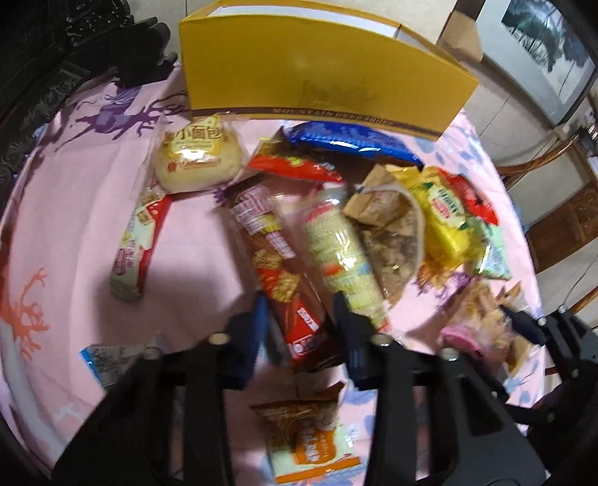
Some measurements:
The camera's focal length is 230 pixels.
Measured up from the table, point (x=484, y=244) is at 1 inch.
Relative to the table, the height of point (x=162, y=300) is 0 inches.
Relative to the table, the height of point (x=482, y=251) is 1 inch.
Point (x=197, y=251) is 0 inches above the table.
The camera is 6 inches above the table.
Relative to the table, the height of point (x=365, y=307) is 1 inch.
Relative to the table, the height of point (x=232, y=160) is 1 inch.
